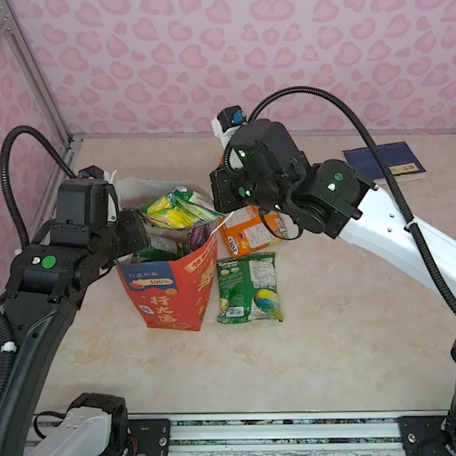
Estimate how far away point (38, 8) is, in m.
0.96
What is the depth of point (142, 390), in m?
0.81
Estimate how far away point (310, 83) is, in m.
1.14
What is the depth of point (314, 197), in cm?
48.7
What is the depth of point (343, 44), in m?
1.05
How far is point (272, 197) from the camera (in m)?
0.54
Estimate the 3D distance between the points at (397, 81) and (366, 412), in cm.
78.8
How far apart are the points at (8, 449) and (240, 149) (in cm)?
40.4
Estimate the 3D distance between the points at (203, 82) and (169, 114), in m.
0.15
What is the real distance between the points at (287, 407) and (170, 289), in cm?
31.4
